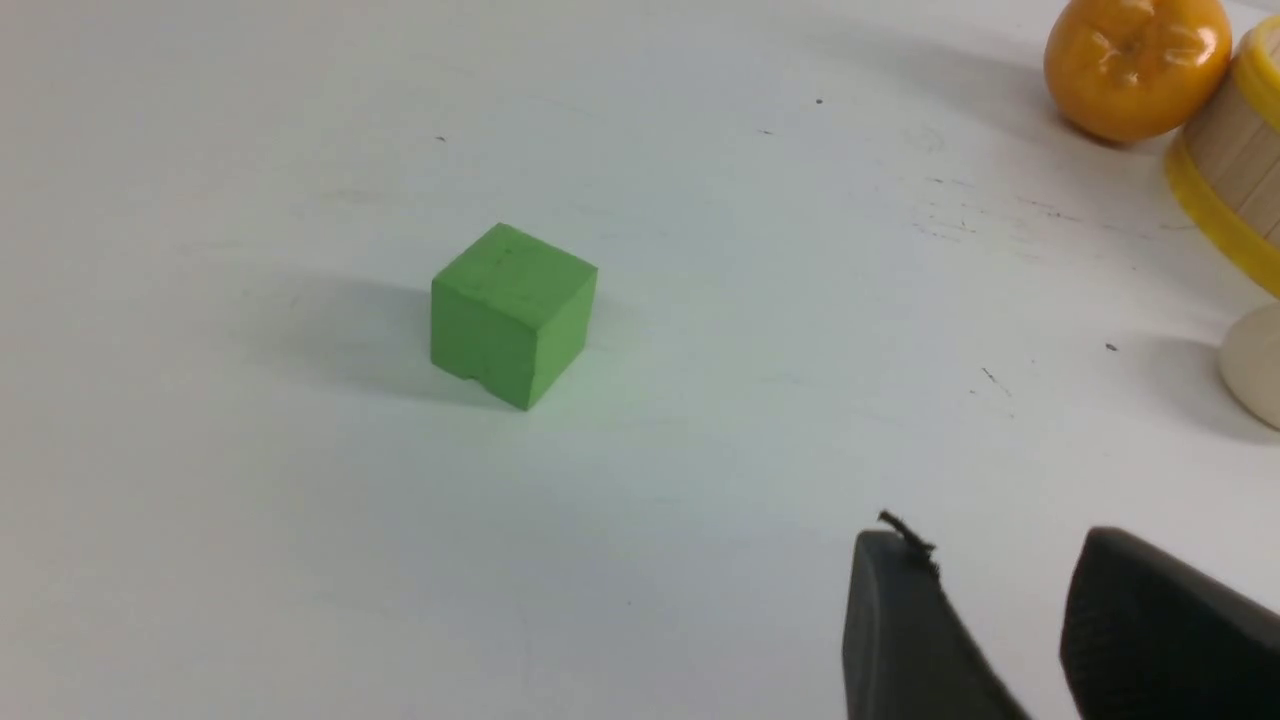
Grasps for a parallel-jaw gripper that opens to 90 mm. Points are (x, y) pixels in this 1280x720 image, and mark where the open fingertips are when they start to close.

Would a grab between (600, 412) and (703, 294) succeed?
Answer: No

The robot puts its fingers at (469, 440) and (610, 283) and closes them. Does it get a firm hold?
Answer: Yes

